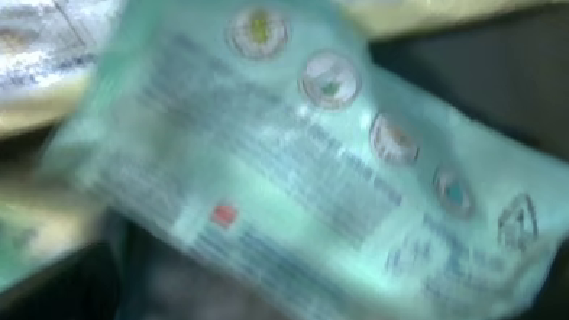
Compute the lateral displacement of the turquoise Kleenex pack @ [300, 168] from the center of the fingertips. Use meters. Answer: Estimate: 0.012 m left.
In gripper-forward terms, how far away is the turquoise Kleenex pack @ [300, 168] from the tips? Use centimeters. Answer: The turquoise Kleenex pack @ [300, 168] is 2.0 cm ahead.
